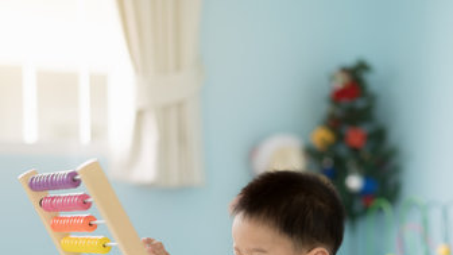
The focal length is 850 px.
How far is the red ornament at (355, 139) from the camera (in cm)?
320.9
